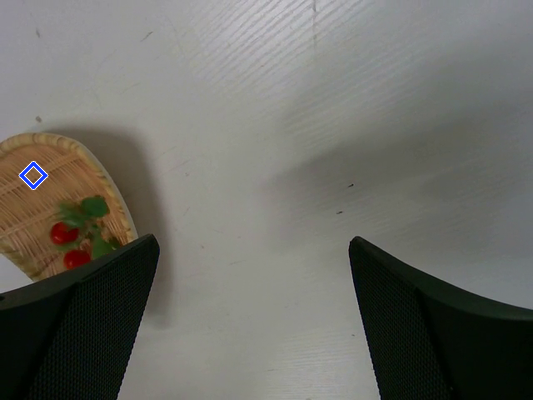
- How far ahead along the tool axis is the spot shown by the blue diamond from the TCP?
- 4.9 inches
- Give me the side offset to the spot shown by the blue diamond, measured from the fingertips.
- left by 8.2 inches
